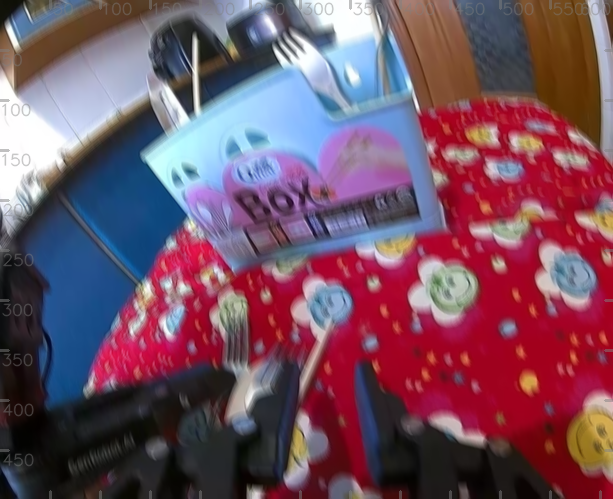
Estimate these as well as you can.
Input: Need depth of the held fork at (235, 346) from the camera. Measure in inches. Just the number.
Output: 7
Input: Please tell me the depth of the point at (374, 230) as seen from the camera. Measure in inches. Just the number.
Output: 7
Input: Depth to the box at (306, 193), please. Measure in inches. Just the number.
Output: 7
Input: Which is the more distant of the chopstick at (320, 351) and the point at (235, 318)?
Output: point at (235, 318)
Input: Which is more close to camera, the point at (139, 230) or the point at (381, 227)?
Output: point at (381, 227)
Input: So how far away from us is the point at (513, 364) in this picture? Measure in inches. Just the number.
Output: 4
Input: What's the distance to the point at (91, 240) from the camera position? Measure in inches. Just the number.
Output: 20
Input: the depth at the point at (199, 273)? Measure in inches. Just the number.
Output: 12
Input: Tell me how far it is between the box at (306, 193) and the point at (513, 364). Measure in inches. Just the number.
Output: 6
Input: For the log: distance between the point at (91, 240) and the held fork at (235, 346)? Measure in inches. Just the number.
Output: 21
